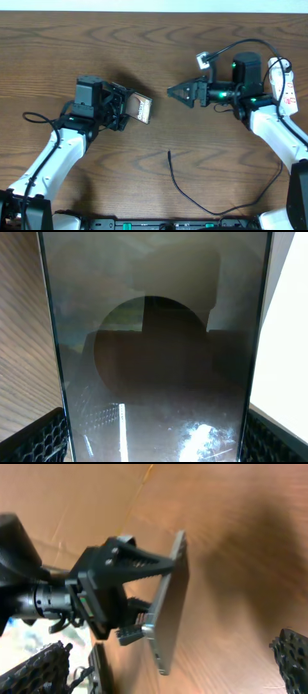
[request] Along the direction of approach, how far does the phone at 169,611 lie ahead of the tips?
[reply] around 9.6 cm
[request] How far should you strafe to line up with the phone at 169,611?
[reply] right by 0.5 cm
